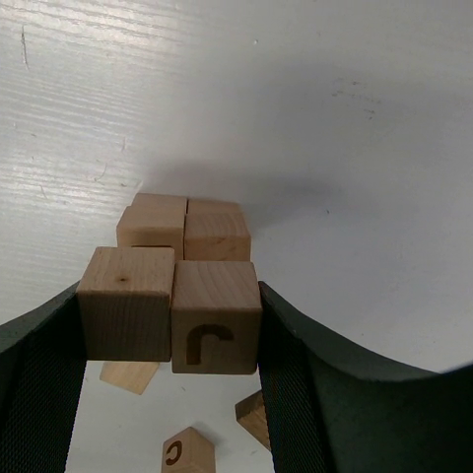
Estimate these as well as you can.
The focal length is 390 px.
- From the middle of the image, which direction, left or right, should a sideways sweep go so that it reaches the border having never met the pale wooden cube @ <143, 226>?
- right
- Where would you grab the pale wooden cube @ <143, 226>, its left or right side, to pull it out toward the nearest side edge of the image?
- left
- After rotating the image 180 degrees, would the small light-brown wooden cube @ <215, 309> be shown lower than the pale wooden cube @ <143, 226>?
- no
